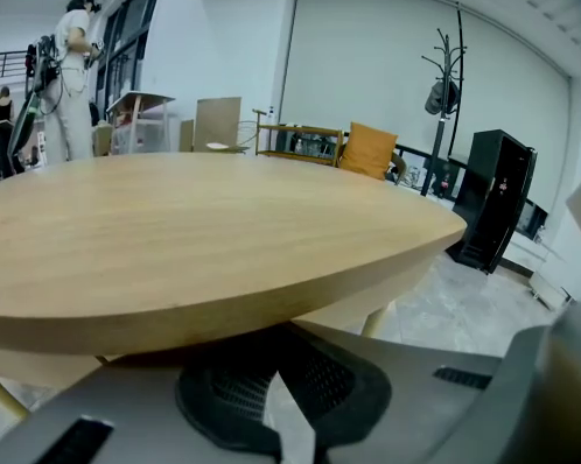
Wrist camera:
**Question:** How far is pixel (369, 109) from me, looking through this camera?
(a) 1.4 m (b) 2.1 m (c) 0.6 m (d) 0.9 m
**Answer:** (a) 1.4 m

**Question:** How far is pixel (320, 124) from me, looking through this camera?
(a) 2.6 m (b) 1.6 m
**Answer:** (b) 1.6 m

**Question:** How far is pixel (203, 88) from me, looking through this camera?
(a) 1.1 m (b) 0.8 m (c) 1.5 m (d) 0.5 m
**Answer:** (c) 1.5 m

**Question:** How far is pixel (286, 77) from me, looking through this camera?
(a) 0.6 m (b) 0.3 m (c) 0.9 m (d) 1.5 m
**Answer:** (d) 1.5 m

